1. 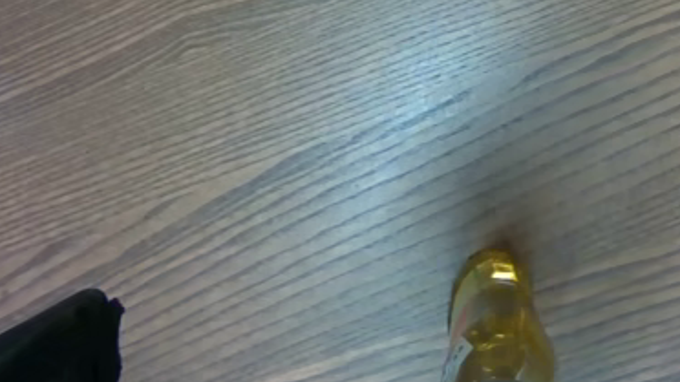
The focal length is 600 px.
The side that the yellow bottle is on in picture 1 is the right.
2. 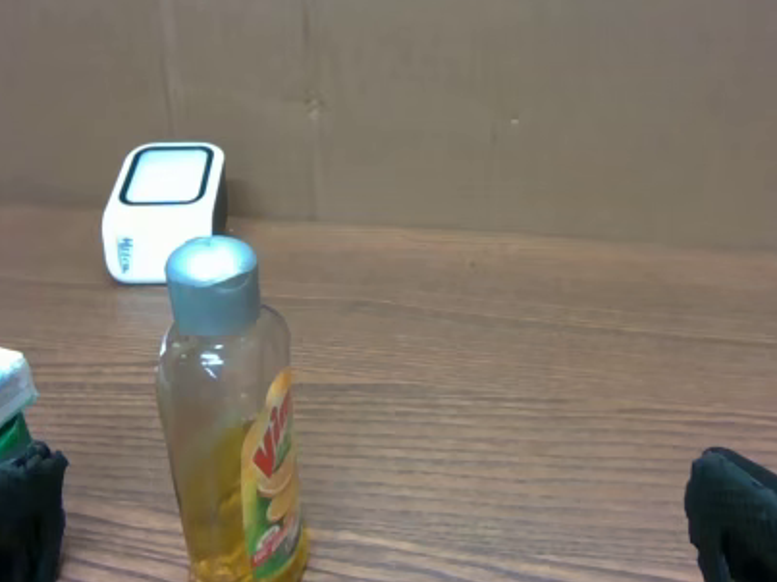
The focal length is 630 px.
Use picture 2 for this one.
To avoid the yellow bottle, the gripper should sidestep right.
